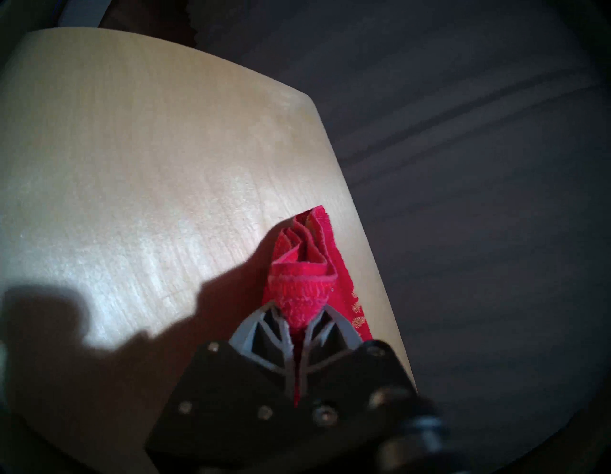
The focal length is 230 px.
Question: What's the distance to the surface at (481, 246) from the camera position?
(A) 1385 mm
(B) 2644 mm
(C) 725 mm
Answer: C

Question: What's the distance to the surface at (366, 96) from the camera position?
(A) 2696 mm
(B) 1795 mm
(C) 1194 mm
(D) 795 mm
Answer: D

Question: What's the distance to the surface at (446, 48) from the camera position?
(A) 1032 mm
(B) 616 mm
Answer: B

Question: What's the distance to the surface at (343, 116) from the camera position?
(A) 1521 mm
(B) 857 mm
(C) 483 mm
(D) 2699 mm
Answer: B

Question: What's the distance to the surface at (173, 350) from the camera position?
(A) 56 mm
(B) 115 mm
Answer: B

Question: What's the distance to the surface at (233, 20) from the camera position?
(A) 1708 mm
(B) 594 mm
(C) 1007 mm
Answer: C

